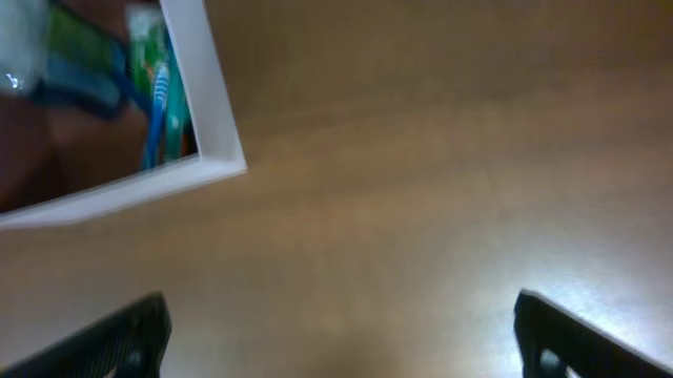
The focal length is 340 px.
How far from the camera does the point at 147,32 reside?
0.32 metres

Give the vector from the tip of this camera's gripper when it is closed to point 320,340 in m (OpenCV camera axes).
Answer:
(-0.012, 0.111, 0.229)

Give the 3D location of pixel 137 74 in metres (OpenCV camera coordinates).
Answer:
(-0.184, -0.107, 0.317)

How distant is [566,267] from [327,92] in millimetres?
271

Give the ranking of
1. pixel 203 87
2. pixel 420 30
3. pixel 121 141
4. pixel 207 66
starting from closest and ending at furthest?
pixel 203 87 < pixel 207 66 < pixel 420 30 < pixel 121 141

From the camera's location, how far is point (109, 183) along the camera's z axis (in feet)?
1.12

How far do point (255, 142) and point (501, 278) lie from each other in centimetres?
26.4

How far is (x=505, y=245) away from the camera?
0.31 m

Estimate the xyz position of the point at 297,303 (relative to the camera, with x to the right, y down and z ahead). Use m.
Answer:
(-0.035, 0.111, 0.326)

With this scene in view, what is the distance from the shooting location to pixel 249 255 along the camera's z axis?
13.05 inches

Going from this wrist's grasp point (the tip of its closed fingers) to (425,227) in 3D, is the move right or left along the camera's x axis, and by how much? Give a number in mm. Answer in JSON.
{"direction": "right", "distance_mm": 85}

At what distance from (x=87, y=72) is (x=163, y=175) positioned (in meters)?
0.13

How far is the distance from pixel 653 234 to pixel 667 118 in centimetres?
10.4

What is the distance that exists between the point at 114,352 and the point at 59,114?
381 millimetres

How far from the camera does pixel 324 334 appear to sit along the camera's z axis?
324 millimetres

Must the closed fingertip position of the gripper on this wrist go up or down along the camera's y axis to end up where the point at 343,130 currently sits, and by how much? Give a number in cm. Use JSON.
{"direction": "up", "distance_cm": 8.9}

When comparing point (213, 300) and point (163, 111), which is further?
point (213, 300)

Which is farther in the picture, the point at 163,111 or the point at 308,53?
the point at 308,53

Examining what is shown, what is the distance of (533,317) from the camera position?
0.281 ft

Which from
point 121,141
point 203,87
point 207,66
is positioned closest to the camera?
point 203,87

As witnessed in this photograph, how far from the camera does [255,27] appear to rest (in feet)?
1.10

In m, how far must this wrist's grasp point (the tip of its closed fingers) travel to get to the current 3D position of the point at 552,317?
0.05

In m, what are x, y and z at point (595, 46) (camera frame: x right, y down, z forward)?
(0.237, -0.128, 0.305)

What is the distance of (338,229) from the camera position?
0.32 m

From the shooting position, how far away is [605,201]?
30.3 cm

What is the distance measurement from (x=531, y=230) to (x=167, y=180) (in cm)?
31.8

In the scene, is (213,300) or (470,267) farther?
(213,300)
